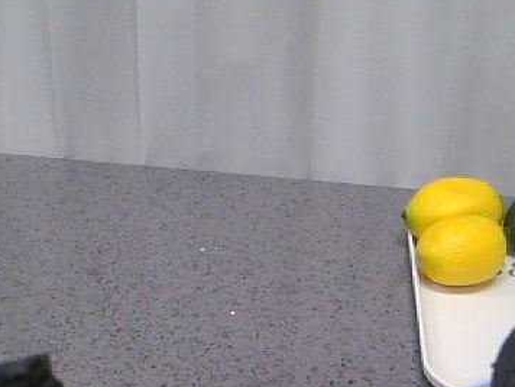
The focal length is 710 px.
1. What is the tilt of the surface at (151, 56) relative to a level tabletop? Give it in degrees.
88°.
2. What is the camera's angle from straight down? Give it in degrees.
67°.
